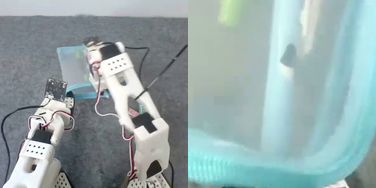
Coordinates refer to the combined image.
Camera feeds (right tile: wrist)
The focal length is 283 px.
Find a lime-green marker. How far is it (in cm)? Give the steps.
Location: (231, 4)
Edges: (220, 3), (242, 6)
Apparent size = sqrt((242 - 220)^2 + (6 - 3)^2) = 22 px
Real size ≈ 1.2 cm
Depth = focal length * real size / apparent size = 283 * 1.2 / 22 = 15.4 cm
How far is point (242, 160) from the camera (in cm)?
9.2
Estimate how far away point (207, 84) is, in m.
0.156
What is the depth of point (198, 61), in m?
0.155
